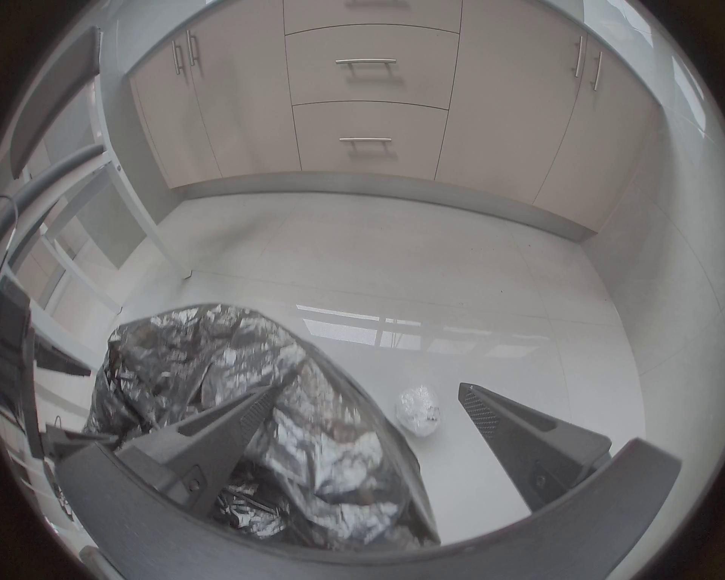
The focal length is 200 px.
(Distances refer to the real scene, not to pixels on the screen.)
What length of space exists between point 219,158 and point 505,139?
1002 mm

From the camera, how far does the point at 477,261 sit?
1.654ft

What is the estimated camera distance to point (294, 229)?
0.58m

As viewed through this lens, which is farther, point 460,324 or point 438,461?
point 460,324

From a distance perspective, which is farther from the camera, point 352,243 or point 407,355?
point 352,243

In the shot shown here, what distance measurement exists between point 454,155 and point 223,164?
0.84 metres

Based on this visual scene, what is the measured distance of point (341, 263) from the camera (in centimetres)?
49.0

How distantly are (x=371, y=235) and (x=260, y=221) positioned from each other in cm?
39.7

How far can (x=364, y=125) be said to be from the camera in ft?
1.52

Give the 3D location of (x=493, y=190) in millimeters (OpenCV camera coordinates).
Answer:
(443, -335, 538)

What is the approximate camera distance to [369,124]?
0.46 meters

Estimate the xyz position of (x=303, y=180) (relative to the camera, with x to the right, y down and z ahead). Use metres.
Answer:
(-0.235, -0.434, 0.692)

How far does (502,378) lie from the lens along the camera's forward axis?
12.39 inches

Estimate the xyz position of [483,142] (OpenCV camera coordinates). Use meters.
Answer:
(0.353, -0.431, 0.429)

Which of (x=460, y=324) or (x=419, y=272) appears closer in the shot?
(x=460, y=324)

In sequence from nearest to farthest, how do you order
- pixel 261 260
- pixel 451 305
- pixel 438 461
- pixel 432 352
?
pixel 438 461 → pixel 432 352 → pixel 451 305 → pixel 261 260

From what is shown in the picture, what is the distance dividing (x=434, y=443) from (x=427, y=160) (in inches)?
27.79

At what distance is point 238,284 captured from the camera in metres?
0.45

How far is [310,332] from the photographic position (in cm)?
37.9

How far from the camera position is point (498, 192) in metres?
0.54

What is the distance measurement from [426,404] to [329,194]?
0.75 meters

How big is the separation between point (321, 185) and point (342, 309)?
55.6 centimetres

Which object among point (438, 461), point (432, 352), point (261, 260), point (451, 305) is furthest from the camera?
point (261, 260)
